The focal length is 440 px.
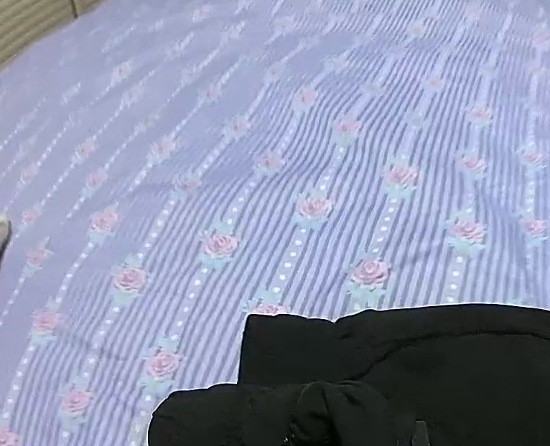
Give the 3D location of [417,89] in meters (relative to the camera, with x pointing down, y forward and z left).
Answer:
(-0.133, 0.398, -0.127)

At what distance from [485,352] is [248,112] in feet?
0.942

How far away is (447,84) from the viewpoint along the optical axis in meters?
0.401

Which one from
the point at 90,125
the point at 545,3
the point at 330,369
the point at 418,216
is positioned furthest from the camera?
the point at 545,3

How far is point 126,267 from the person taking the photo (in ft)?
0.959

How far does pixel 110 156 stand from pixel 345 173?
0.697 feet

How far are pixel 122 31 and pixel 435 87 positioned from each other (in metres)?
0.473

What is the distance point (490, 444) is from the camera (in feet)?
0.502

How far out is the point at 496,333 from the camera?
19.9 cm

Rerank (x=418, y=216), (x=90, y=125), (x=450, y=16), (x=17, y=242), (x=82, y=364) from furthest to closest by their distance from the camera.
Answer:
1. (x=450, y=16)
2. (x=90, y=125)
3. (x=17, y=242)
4. (x=418, y=216)
5. (x=82, y=364)

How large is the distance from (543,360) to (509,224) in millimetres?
117

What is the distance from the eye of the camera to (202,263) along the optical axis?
0.932 feet

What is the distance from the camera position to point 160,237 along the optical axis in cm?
30.4

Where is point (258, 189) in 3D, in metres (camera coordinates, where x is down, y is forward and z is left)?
(-0.024, 0.321, 0.012)

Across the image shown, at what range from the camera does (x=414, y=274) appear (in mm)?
256

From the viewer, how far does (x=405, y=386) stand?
0.189 m

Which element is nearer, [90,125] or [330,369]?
[330,369]

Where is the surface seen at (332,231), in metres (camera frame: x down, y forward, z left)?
(0.005, 0.286, -0.037)

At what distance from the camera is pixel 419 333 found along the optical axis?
20.5 cm

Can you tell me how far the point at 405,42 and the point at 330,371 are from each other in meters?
0.411

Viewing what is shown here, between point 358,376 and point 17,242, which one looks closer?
point 358,376

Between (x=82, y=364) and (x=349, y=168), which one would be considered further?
(x=349, y=168)

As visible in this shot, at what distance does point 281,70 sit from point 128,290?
27.2 cm
